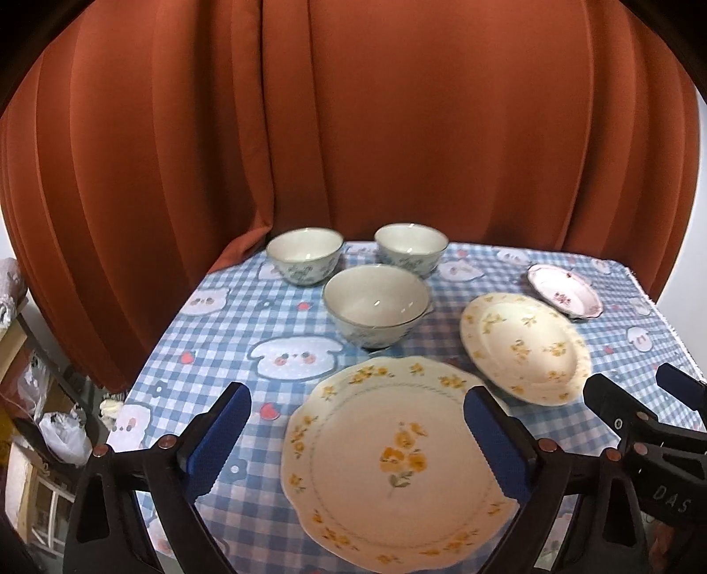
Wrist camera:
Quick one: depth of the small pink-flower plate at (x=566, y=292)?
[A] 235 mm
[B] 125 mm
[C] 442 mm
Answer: C
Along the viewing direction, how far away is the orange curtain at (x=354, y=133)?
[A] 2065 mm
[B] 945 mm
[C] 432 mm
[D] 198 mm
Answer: C
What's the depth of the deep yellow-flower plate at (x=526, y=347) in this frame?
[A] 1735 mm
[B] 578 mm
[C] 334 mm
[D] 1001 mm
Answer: C
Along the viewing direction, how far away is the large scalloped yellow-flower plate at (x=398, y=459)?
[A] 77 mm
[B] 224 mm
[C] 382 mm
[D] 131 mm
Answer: B
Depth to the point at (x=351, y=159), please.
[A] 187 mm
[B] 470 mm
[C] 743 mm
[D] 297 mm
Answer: B
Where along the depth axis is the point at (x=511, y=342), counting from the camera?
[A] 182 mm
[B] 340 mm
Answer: B
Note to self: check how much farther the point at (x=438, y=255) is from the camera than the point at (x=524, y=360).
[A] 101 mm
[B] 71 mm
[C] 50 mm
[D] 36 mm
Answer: A
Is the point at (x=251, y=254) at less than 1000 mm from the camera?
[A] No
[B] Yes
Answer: B
